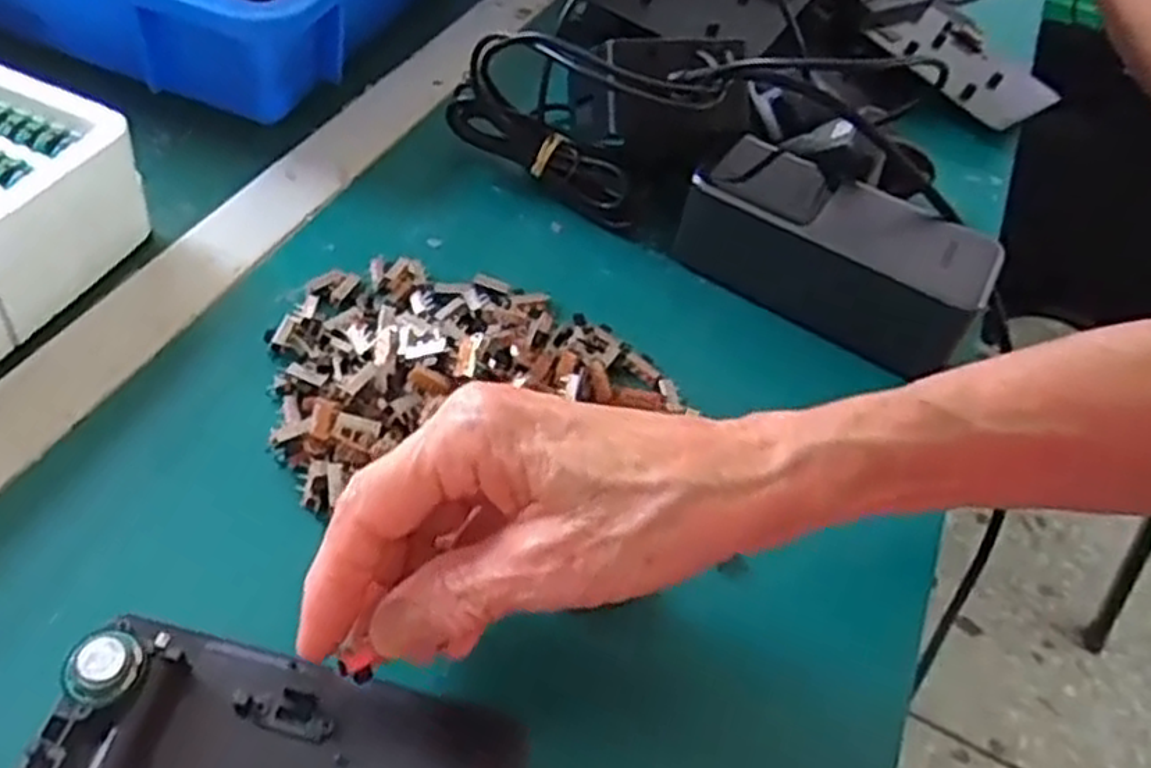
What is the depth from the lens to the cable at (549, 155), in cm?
46.4
